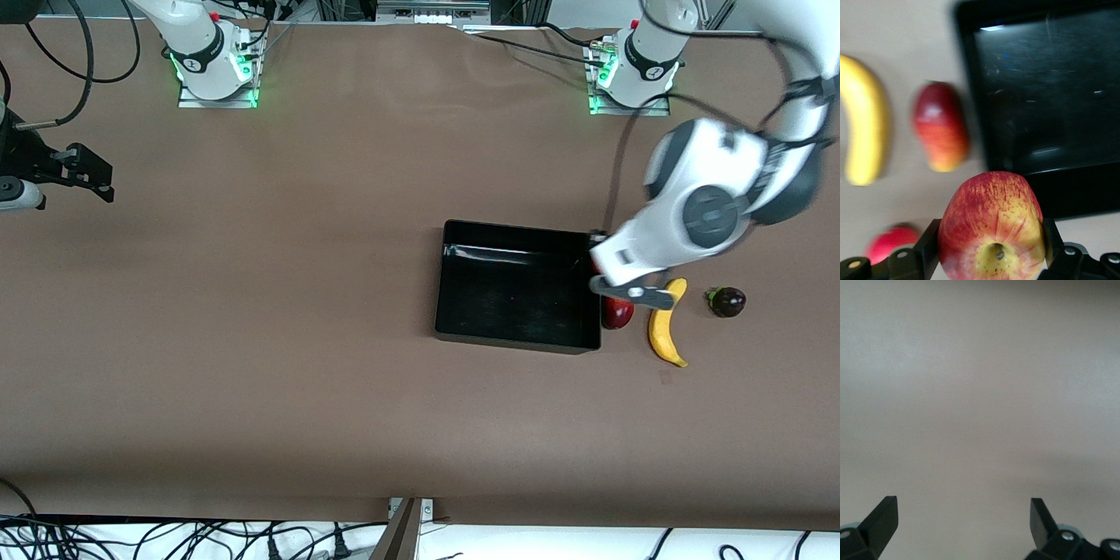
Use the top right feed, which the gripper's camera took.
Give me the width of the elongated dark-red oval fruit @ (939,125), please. About 61 millimetres across.
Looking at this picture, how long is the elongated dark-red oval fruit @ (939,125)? Looks like 112 millimetres.
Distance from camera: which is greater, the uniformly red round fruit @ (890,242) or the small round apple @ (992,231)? It would be the uniformly red round fruit.
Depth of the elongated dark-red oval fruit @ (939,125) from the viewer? It's 265 millimetres away.
